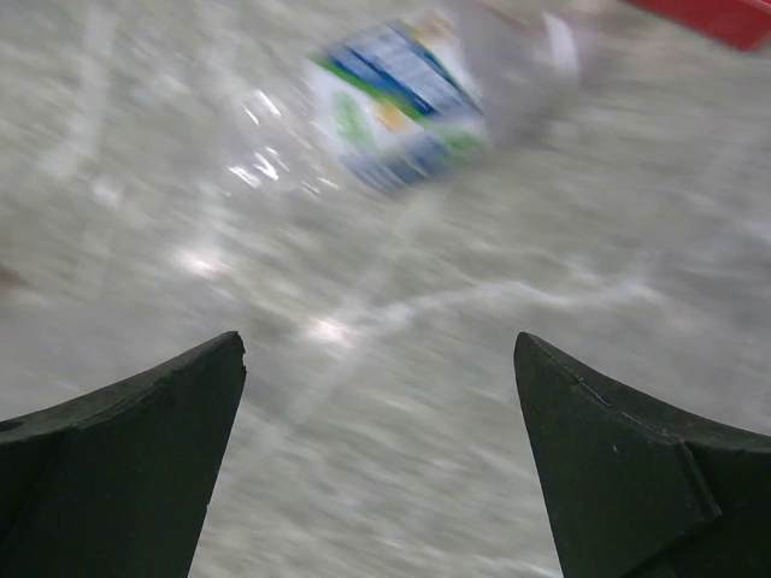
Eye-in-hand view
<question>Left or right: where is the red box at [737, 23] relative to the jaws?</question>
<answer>Right</answer>
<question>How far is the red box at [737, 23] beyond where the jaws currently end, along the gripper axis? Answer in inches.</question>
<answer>6.2 in</answer>
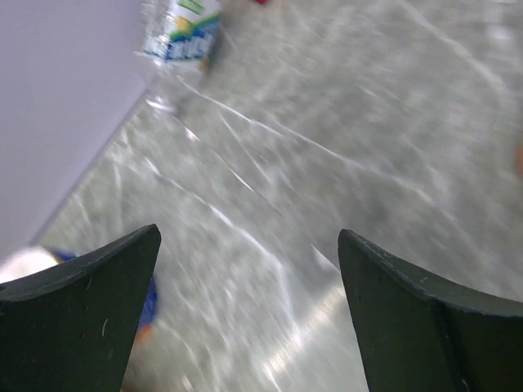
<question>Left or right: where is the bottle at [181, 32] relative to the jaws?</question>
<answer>Left</answer>
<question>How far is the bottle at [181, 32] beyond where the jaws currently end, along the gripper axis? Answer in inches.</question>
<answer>9.0 in</answer>
